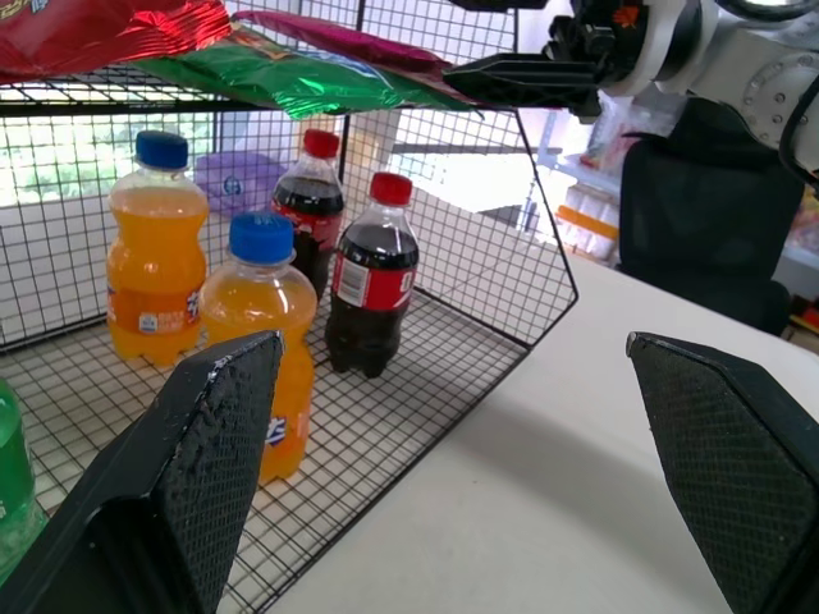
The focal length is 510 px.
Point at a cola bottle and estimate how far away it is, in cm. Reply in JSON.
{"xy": [376, 255], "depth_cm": 34.1}
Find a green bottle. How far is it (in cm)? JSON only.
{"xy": [21, 512], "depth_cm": 19.4}
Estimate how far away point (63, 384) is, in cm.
32.2
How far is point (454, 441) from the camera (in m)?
0.352
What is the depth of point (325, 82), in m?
0.189
